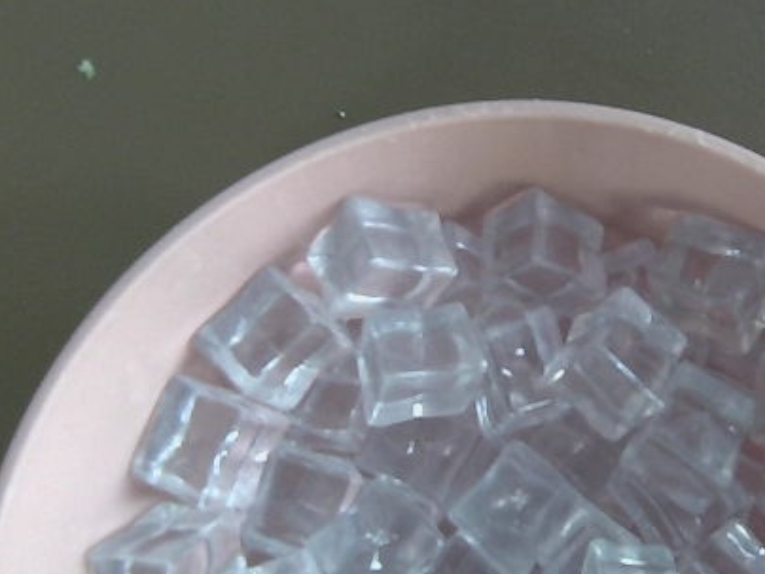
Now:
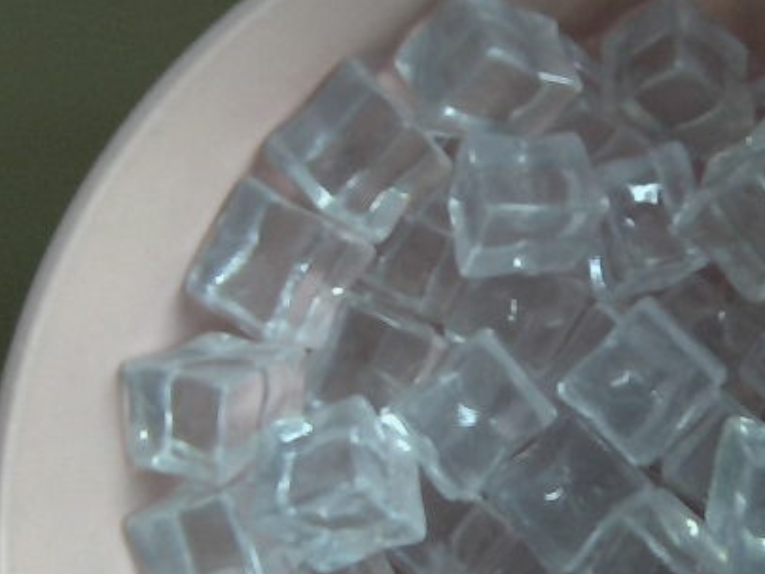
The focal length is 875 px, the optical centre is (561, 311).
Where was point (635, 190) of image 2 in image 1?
[510, 350]
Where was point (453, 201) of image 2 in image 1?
[361, 360]
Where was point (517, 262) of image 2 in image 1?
[416, 409]
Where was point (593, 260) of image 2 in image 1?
[480, 403]
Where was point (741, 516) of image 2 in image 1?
out of view
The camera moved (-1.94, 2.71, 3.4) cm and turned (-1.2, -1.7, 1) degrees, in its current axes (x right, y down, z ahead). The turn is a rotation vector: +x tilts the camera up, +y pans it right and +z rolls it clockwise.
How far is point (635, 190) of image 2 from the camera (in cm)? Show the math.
In image 1: (510, 350)
Lens distortion: small
With the camera's turn undone = (510, 350) rotated by (1.2, 1.7, -1) degrees = (537, 332)
Disparity in y = 332 - 190 = 142 px
Pixels from centre = 332 - 311 = 21 px
Depth = (focal length · move down - pixels from centre · move ahead) / disparity = (875 · 2.71 - 21 · 3.4) / 142 = (2371.25 - 71.4) / 142 = 2299.85 / 142 = 16.2 cm
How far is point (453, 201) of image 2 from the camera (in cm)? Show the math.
In image 1: (361, 360)
Lens distortion: small
With the camera's turn undone = (361, 360) rotated by (1.2, 1.7, -1) degrees = (389, 345)
Disparity in y = 345 - 201 = 144 px
Pixels from centre = 345 - 311 = 34 px
Depth = (focal length · move down - pixels from centre · move ahead) / disparity = (875 · 2.71 - 34 · 3.4) / 144 = (2371.25 - 115.6) / 144 = 2255.65 / 144 = 15.7 cm
